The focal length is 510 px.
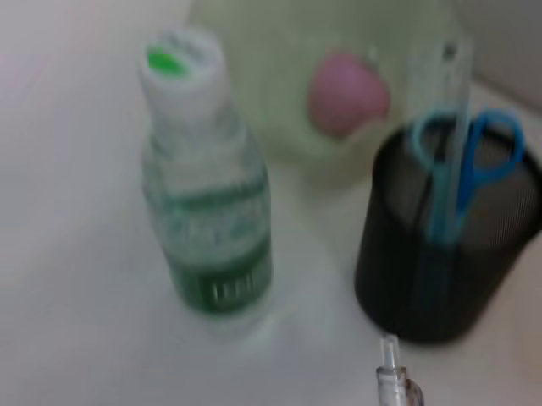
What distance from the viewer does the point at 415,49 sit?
411 mm

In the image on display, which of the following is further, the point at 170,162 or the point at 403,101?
the point at 403,101

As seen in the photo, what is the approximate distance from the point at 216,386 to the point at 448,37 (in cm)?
29.5

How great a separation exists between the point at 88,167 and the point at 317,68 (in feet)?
0.611

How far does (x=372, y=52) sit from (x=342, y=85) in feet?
0.333

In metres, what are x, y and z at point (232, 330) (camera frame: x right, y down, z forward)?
(-0.027, 0.076, 0.310)

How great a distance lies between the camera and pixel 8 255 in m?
0.342

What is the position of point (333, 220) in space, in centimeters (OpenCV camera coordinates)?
(3.9, 1.1, 35.6)

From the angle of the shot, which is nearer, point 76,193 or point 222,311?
point 222,311

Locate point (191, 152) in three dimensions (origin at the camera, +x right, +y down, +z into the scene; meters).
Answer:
(-0.033, -0.020, 0.199)

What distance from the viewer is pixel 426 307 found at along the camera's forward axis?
267 mm

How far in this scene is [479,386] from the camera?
0.289 metres

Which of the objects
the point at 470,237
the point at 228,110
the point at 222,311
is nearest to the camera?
the point at 228,110

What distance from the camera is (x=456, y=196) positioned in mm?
269

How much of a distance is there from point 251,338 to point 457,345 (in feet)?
0.397

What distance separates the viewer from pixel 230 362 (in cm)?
29.9

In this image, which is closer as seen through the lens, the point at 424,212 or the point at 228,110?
the point at 228,110

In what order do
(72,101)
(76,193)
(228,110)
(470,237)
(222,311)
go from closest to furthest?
(228,110) < (222,311) < (470,237) < (76,193) < (72,101)

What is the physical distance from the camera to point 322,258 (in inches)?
13.34

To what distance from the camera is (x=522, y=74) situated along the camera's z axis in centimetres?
40.3

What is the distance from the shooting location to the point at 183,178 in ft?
0.671

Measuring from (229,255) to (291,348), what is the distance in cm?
9.1

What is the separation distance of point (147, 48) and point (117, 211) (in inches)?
7.80
